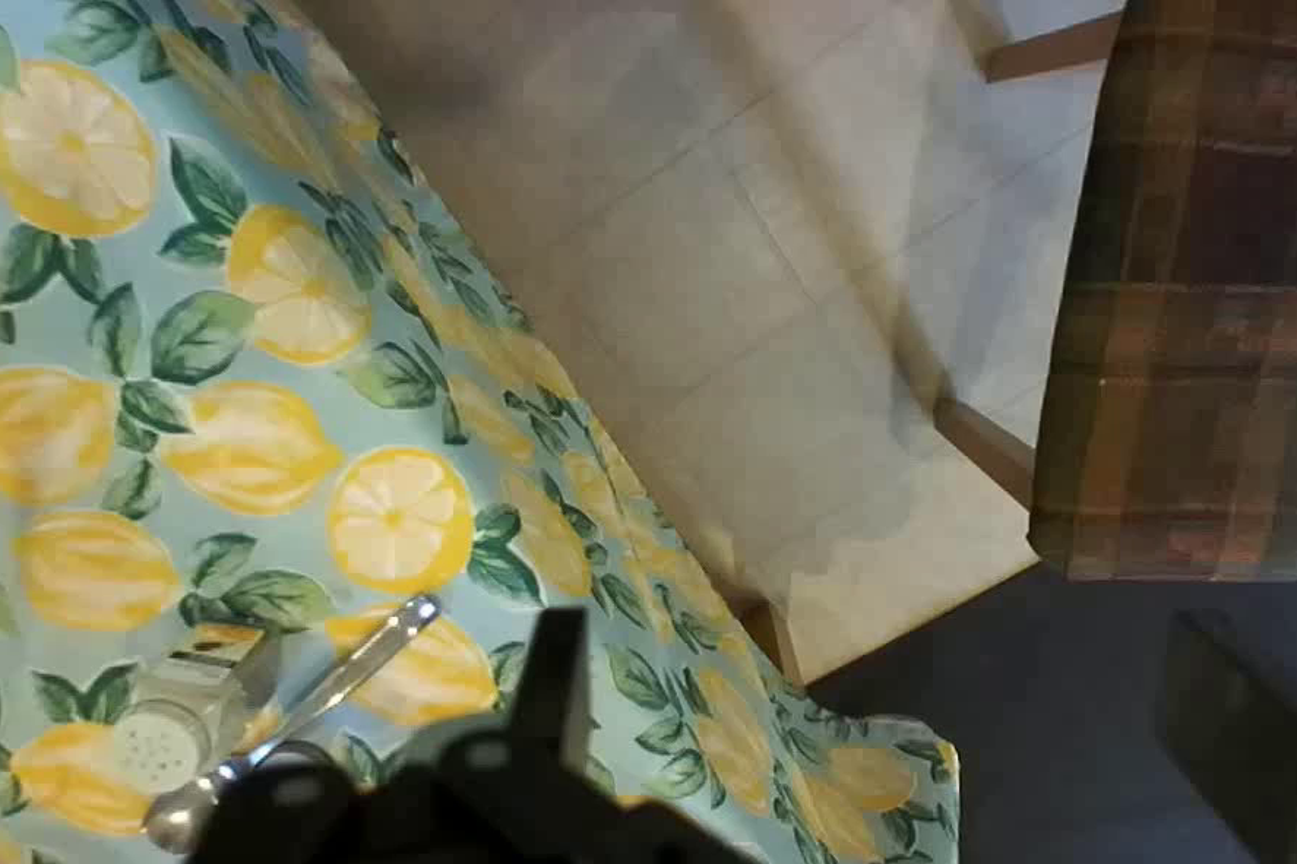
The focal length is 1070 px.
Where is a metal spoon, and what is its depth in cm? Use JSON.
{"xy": [171, 813], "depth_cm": 56.7}
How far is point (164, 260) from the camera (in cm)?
49.9
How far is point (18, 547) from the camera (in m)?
0.54
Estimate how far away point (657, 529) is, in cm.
80.3
